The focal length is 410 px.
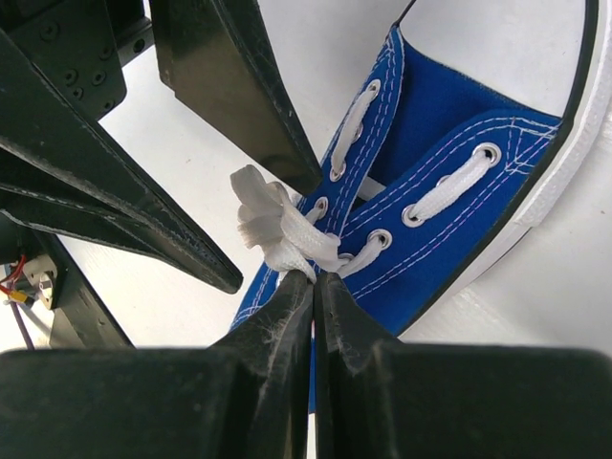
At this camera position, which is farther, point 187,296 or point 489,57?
point 187,296

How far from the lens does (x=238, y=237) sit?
0.278m

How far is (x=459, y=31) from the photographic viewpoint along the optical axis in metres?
0.139

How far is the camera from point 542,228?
167 mm

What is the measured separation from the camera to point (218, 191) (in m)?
0.284

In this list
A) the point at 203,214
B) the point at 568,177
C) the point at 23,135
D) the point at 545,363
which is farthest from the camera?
the point at 203,214

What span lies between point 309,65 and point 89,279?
1.071 ft

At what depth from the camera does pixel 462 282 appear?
0.180 meters

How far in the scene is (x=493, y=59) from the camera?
5.28 inches

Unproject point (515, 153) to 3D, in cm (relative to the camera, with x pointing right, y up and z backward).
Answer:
(7.3, 2.6, -14.0)

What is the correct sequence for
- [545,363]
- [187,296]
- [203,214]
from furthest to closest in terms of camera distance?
[187,296] > [203,214] > [545,363]

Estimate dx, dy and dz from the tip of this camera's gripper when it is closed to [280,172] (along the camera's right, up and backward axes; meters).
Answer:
(-0.013, 0.039, -0.009)

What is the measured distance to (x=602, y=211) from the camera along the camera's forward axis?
0.153 m

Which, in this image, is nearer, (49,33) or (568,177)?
(49,33)

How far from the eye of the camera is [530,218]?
15.3cm

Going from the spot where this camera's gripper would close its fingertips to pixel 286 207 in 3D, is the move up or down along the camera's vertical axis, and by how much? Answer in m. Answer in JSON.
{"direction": "up", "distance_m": 0.026}

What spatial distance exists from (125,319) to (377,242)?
0.310 m

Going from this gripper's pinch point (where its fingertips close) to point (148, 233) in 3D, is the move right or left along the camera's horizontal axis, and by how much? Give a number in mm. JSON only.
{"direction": "left", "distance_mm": 51}

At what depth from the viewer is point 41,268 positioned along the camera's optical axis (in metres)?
0.468

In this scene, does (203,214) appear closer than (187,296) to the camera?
Yes

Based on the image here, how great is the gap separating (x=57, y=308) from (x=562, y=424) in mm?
541

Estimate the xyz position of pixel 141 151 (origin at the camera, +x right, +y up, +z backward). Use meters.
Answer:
(-0.132, 0.063, -0.334)

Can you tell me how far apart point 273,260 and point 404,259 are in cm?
5.3

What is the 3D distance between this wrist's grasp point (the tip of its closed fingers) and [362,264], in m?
0.024

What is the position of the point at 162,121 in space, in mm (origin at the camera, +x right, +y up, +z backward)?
(-108, 81, -312)

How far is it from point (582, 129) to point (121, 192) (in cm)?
14.4
